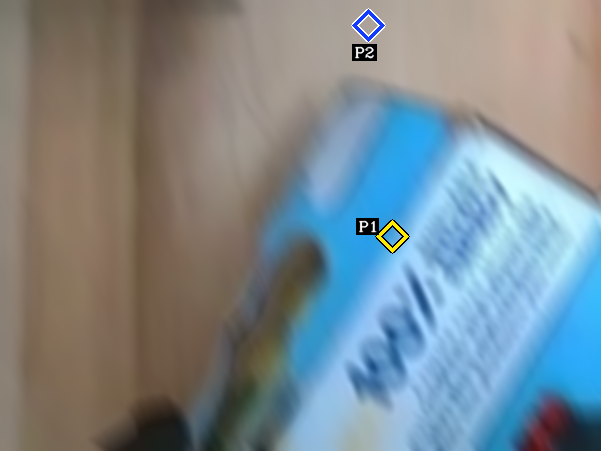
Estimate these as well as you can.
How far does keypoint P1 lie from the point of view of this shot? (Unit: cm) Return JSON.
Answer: {"value_cm": 9.9}
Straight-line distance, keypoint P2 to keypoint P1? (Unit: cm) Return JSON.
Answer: {"value_cm": 3.8}
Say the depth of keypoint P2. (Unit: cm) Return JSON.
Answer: {"value_cm": 12.6}
